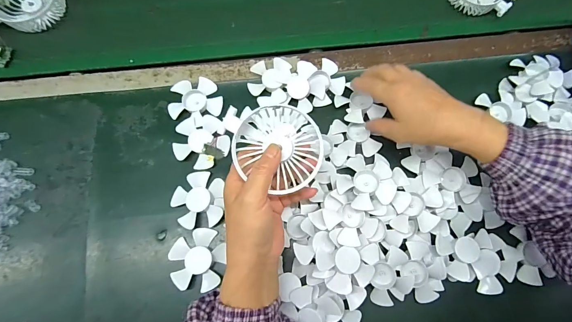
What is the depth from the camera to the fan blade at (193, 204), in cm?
40.0
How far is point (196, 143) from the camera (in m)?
0.415
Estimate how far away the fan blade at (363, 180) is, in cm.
40.2
